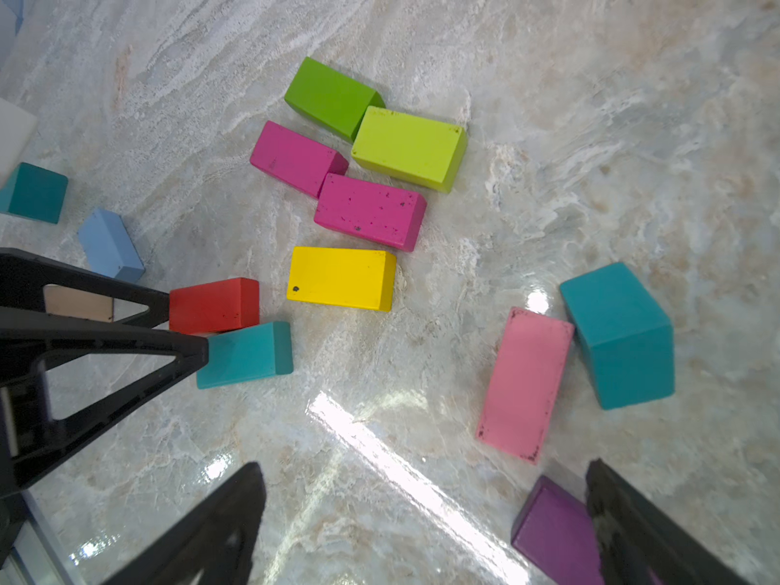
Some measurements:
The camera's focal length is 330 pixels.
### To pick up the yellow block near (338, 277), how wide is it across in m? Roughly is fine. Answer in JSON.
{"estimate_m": 0.03}

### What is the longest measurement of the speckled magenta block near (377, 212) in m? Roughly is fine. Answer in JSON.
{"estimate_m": 0.06}

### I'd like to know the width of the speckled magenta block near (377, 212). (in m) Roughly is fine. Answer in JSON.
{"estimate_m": 0.03}

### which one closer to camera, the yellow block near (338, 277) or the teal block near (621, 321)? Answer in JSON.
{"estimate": "teal block"}

